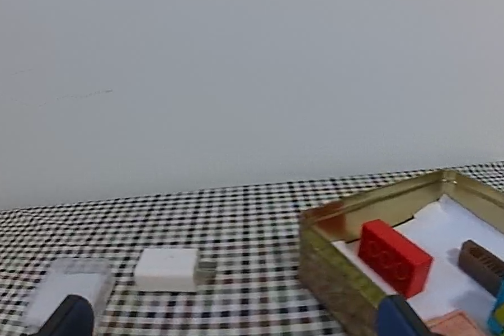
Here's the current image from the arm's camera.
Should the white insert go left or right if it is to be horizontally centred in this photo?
right

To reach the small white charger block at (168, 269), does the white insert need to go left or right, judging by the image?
right

